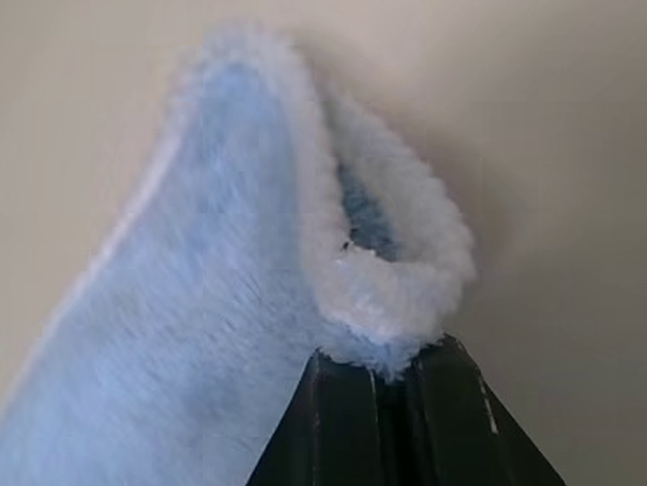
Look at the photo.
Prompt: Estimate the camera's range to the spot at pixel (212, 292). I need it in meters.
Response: 0.132m

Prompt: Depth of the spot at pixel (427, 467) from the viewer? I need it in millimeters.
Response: 64mm

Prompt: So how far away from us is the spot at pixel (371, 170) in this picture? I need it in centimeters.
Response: 10.8cm

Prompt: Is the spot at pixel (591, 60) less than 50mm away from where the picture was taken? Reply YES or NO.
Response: NO

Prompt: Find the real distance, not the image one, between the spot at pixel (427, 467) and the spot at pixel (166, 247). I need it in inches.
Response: 3.7in

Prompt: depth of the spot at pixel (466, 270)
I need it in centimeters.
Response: 9.6cm

